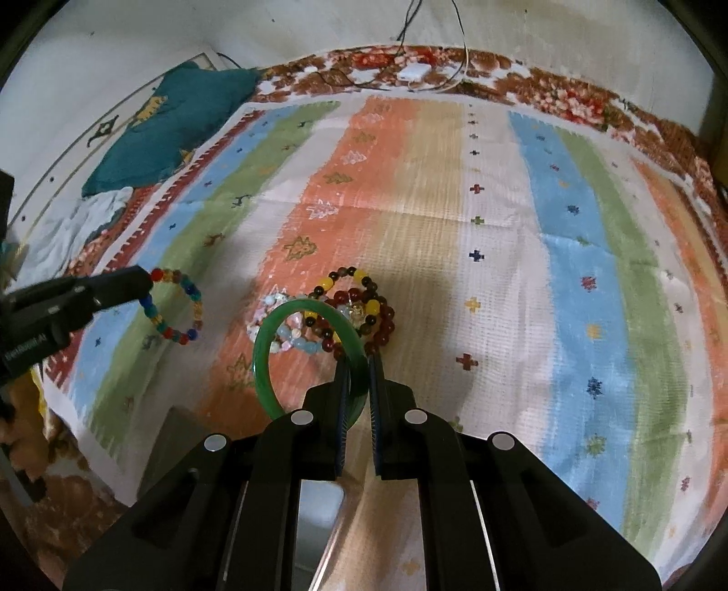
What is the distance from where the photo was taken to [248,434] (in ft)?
0.685

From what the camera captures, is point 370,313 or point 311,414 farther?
point 370,313

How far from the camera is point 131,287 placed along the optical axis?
0.122m

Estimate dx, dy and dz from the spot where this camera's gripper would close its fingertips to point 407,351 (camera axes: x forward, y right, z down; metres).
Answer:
(0.105, 0.037, 0.009)

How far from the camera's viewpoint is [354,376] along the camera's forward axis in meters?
0.117

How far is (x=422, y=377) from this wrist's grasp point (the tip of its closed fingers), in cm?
10.6

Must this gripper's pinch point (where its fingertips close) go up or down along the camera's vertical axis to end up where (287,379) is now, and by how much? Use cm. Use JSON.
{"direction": "down", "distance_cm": 3.6}

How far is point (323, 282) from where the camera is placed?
0.278 m

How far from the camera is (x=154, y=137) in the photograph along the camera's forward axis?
487 millimetres

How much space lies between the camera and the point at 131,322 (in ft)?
0.944

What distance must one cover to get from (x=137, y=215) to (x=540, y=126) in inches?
35.14

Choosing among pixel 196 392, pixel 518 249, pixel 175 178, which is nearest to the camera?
pixel 196 392

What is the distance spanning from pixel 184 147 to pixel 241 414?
0.639 m

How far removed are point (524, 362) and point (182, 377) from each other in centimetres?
33.3

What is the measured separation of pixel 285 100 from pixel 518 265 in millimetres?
747

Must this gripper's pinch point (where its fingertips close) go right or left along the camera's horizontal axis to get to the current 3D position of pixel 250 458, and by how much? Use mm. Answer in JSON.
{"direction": "left", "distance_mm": 33}

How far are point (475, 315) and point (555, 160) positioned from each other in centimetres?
36.3

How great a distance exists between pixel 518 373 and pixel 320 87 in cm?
84.4

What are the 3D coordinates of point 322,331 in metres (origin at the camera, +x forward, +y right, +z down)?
(0.232, -0.034, 0.028)

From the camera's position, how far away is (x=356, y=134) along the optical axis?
1.467ft

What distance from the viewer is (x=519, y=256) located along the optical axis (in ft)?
0.872

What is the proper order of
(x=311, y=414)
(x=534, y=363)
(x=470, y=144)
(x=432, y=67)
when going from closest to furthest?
1. (x=311, y=414)
2. (x=534, y=363)
3. (x=470, y=144)
4. (x=432, y=67)

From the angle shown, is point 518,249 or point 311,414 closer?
point 311,414

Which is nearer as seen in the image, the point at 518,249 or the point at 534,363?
the point at 534,363

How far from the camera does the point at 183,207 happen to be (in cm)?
41.3

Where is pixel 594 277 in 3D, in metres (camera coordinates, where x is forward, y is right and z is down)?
(0.239, 0.267, -0.023)

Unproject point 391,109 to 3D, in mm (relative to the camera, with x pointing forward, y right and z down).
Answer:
(488, 61, -394)
